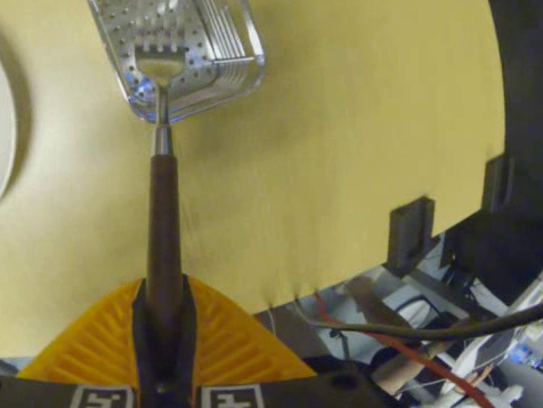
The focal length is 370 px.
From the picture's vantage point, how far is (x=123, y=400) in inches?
2.59

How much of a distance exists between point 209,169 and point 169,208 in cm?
16.4

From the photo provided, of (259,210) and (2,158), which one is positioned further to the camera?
(259,210)

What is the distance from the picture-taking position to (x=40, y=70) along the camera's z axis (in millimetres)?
215

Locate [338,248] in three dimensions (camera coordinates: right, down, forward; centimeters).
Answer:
(6.8, 5.1, 36.8)

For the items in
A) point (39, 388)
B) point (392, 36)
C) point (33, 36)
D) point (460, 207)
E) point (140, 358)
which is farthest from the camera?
point (460, 207)

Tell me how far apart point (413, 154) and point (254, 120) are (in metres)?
0.176

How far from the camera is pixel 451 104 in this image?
1.189ft

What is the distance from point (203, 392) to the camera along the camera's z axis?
74mm

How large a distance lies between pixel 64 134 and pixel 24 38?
0.091m

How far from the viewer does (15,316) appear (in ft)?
0.917

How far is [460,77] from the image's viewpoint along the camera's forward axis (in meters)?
0.357

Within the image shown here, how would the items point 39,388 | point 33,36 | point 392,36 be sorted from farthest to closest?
point 392,36
point 33,36
point 39,388

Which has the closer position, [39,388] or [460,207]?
[39,388]

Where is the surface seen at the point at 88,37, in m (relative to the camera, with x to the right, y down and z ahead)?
(-0.128, -0.137, 0.219)

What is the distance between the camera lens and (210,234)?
31.5 cm

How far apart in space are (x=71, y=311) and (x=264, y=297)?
0.596 feet

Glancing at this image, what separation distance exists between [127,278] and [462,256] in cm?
184.7

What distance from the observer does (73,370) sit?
79mm

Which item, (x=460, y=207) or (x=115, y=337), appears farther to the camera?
(x=460, y=207)

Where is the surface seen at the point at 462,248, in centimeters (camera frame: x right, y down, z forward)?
(98.5, 29.1, 172.2)

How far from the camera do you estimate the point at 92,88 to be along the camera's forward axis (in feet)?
0.773

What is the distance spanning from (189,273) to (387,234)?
0.206 meters
